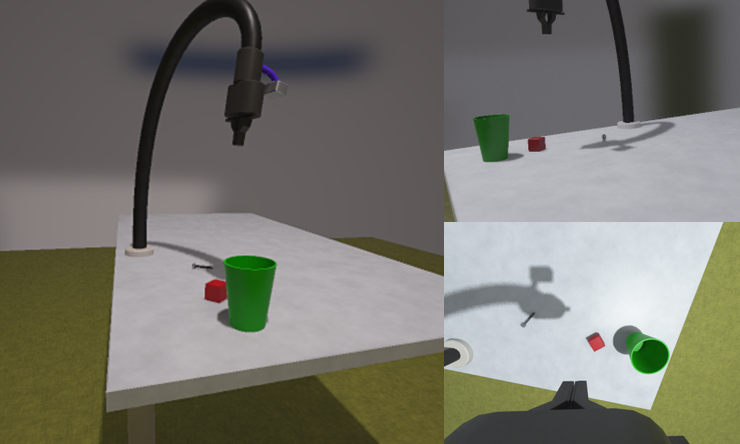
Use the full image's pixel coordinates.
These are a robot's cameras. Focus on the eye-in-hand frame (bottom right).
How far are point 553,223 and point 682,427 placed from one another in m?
2.157

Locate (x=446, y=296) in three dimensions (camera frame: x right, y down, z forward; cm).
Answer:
(-42.0, -10.5, 41.5)

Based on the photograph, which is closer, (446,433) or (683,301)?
(683,301)

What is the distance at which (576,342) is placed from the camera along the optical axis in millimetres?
445

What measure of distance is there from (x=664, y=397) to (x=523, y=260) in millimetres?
1732

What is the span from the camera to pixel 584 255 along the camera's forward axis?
385 mm

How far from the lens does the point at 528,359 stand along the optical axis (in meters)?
0.461

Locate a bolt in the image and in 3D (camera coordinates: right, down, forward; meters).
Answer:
(527, 320), at (-0.189, -0.037, 0.419)

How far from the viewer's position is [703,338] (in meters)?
1.366

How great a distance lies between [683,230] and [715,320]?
1.326 m

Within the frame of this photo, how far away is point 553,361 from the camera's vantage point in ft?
1.516

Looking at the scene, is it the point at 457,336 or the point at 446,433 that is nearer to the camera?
the point at 457,336

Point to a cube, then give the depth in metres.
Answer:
[596, 342], 0.407 metres

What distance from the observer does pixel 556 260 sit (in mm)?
389

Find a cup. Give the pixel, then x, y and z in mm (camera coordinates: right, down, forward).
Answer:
[647, 353], at (160, 58, 415)

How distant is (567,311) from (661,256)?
0.967ft

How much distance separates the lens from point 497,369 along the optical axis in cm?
47.1

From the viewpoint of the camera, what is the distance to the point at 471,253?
0.387 metres

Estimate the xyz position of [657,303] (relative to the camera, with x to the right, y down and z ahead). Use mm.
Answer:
(190, -86, 414)

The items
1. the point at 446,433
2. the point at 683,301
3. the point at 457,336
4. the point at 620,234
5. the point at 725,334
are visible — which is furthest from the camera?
the point at 446,433
